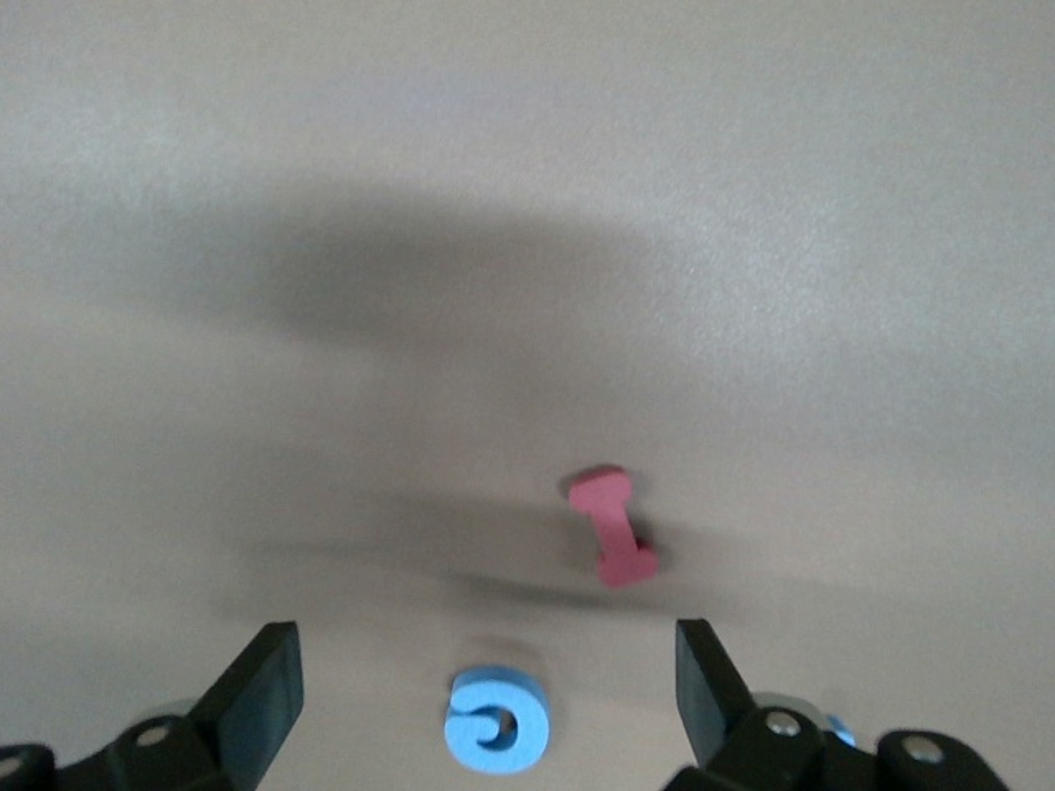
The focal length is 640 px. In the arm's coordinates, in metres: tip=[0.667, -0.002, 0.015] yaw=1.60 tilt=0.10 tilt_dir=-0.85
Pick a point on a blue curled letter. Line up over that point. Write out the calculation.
Blue curled letter: at (485, 692)
Spot straight below the gripper: (497, 596)
Error right in the image ≈ -0.004 m
Error up in the image ≈ -0.027 m
Image right, in the arm's axes = (cos(yaw), sin(yaw)) = (cos(1.60), sin(1.60)) = (-0.029, 1.000)
Image up, in the arm's axes = (-sin(yaw), cos(yaw)) = (-1.000, -0.029)
Move = error right × image right + error up × image up = -0.004 × (-0.029, 1.000) + (-0.027) × (-1.000, -0.029) = (0.027, -0.003) m
Target = tip + move = (0.667, -0.002) + (0.027, -0.003) = (0.694, -0.005) m
Distance to move = √(0.027² + (-0.003)²) = 0.027 m
Lined up already (within 0.02 m)? 0.027 ≥ 0.02, so no
